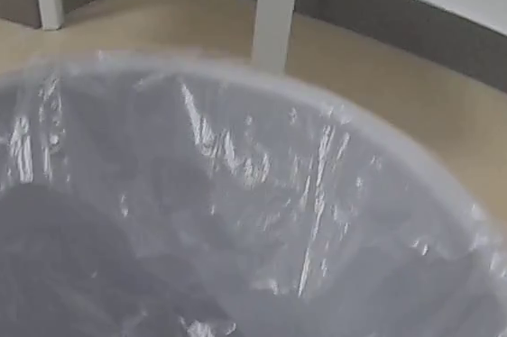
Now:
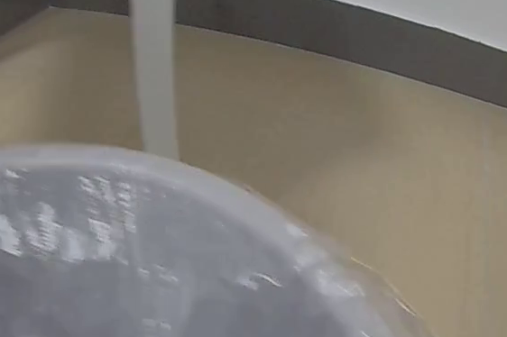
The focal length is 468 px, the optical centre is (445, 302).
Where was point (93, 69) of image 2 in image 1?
[197, 39]
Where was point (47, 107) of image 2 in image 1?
hidden
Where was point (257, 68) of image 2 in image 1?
[353, 60]
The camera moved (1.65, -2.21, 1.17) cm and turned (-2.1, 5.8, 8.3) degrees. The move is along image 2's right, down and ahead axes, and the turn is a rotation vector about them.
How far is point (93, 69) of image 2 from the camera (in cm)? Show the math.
In image 1: (197, 39)
Lens distortion: too large to triangulate
Depth ≈ 51.0 cm
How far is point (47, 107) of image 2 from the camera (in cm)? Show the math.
In image 1: hidden, so can't triangulate
Depth ≈ 44.5 cm
